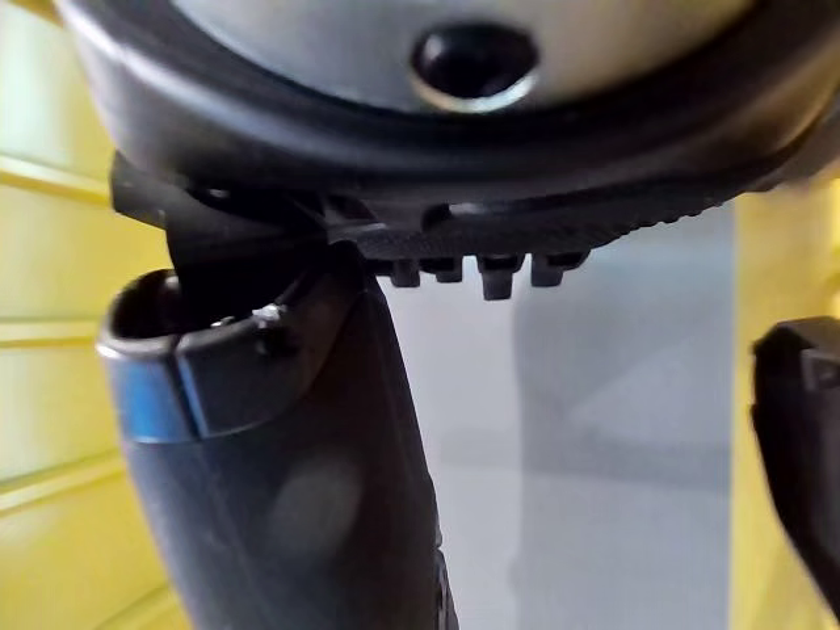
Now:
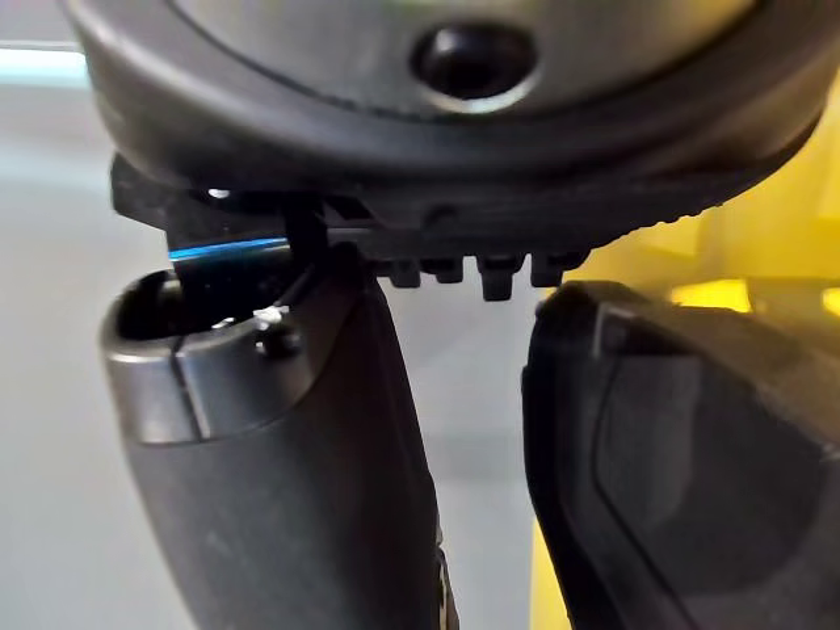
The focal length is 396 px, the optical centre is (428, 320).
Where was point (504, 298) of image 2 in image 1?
on the gripper
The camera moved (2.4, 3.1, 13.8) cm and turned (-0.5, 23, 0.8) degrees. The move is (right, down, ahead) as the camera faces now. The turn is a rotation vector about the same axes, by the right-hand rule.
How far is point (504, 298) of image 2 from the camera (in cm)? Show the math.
Same point in image 1: it moves with the camera, so can't triangulate
Estimated depth ≈ 11.9 cm
